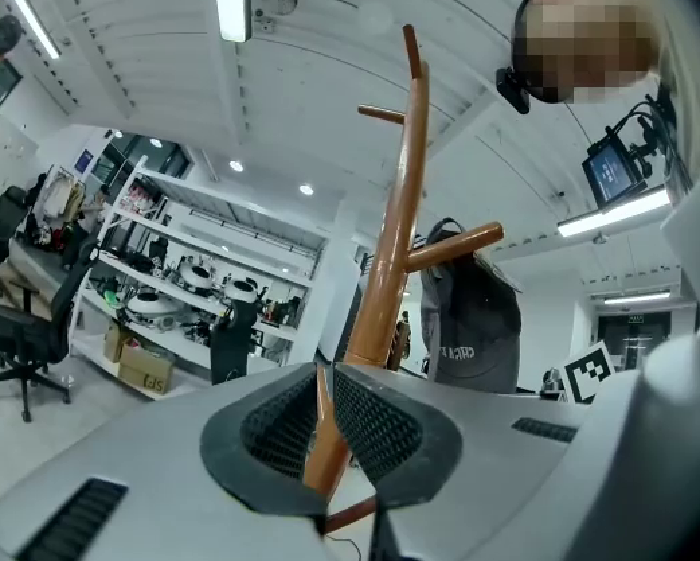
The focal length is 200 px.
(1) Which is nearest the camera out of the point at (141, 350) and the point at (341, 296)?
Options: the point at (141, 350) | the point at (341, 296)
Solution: the point at (141, 350)
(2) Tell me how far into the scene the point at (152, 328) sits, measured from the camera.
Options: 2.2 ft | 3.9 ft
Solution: 3.9 ft
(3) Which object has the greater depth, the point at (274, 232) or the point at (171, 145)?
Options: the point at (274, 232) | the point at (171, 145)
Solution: the point at (171, 145)
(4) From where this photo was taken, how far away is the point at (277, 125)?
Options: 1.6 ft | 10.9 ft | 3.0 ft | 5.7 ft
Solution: 5.7 ft
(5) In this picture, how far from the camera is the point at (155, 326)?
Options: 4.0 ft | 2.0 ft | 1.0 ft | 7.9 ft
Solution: 4.0 ft
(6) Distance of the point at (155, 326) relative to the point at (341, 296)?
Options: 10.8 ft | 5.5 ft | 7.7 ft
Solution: 10.8 ft
